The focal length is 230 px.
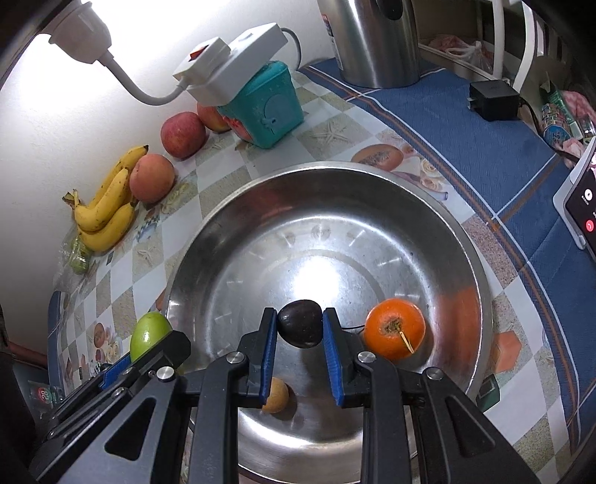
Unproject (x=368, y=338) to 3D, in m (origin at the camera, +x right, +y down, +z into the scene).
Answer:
(0.041, 0.047, 0.121)

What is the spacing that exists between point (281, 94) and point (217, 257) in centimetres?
18.0

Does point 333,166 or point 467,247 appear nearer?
point 467,247

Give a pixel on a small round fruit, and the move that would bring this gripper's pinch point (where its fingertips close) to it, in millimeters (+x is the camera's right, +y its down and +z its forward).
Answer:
[277, 396], offset (-13, 53, -3)

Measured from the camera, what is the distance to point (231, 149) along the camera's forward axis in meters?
0.269

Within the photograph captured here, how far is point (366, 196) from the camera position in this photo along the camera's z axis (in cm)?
15.8

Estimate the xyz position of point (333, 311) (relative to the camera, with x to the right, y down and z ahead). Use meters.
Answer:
(0.019, 0.029, 0.116)

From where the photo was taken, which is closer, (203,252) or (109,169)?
(203,252)

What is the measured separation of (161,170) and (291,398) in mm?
303

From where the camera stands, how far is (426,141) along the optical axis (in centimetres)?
17.9

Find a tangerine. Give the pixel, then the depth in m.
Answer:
[395,329], 0.109 m

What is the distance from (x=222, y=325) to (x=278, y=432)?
98mm

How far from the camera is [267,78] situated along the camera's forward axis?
0.564ft

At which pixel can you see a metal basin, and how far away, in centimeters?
[439, 238], 12.4 centimeters

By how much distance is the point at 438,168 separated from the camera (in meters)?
0.165

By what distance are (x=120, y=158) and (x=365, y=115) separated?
37.2cm

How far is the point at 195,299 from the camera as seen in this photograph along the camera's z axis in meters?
0.182

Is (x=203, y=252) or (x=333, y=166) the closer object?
(x=333, y=166)

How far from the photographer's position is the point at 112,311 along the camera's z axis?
0.241 meters

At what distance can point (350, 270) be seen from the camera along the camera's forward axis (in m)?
0.162
